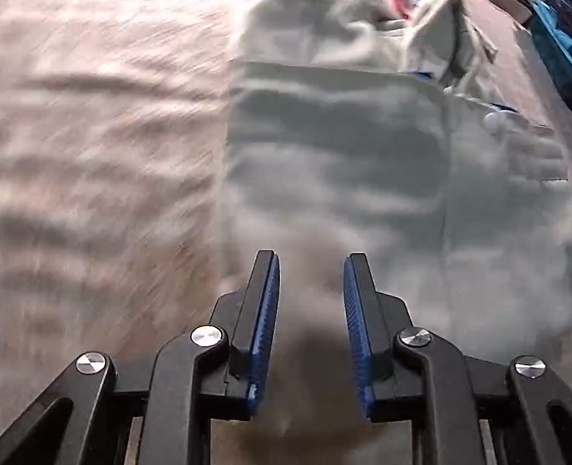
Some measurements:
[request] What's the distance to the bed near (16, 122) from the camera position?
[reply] Approx. 16.2 centimeters
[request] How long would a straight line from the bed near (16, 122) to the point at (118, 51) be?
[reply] Approx. 7.9 centimeters
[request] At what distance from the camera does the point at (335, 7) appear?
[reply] Approx. 22.1 centimeters
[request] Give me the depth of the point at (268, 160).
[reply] Approx. 17.2 centimeters
